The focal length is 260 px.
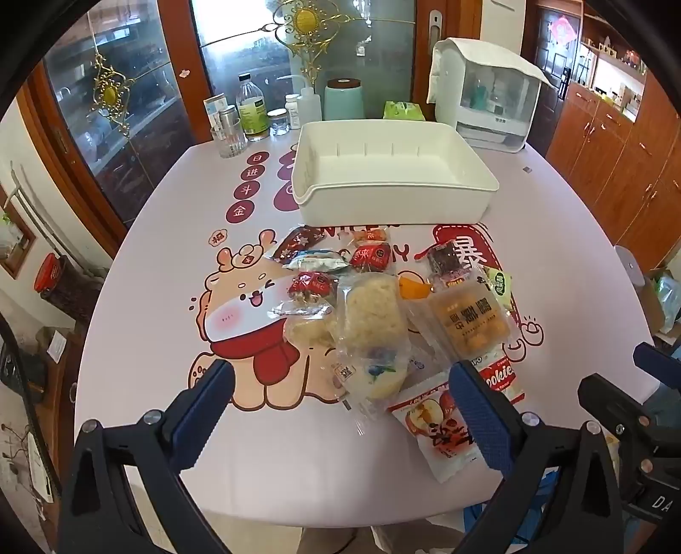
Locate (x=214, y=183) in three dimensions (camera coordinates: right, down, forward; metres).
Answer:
(-0.277, -0.234, 0.504)

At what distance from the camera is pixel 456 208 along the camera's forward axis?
1.171 ft

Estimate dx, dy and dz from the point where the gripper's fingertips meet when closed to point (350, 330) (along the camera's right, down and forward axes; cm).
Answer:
(1.1, 0.1, 9.6)

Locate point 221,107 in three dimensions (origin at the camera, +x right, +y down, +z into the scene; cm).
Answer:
(-33.5, -51.6, 55.8)

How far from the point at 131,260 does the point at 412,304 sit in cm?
51.2

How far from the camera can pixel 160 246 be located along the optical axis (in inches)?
16.09

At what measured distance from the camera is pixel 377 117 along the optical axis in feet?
2.24

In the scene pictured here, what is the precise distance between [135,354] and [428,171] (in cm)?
61.9

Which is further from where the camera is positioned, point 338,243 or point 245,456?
point 338,243

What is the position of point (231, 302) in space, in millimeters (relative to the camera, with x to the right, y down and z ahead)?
(-145, 18, 335)

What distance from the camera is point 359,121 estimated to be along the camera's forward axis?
17.68 inches

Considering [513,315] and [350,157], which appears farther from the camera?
[350,157]

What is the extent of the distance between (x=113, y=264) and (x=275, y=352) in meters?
0.43

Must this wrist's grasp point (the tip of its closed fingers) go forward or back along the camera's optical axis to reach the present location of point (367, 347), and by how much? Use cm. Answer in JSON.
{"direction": "forward", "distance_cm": 10.0}

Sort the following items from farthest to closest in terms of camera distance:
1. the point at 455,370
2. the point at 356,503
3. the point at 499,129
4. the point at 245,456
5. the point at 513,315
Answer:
1. the point at 499,129
2. the point at 513,315
3. the point at 245,456
4. the point at 356,503
5. the point at 455,370

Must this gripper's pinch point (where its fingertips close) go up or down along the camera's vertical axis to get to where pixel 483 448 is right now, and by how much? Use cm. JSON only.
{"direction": "down", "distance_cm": 2.2}

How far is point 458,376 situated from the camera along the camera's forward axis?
0.10 metres

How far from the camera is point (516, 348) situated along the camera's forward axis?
0.905 ft

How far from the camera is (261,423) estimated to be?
250 mm

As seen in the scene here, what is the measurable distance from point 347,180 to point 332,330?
12.43 inches

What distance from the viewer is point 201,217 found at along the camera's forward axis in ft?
1.44

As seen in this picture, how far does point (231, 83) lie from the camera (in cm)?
52.9

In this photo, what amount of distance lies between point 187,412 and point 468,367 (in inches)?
4.28

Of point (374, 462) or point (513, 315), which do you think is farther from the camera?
point (513, 315)

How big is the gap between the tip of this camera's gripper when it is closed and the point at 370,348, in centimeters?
10.9

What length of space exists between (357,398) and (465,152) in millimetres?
452

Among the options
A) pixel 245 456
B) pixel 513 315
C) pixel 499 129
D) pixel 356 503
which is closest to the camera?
pixel 356 503
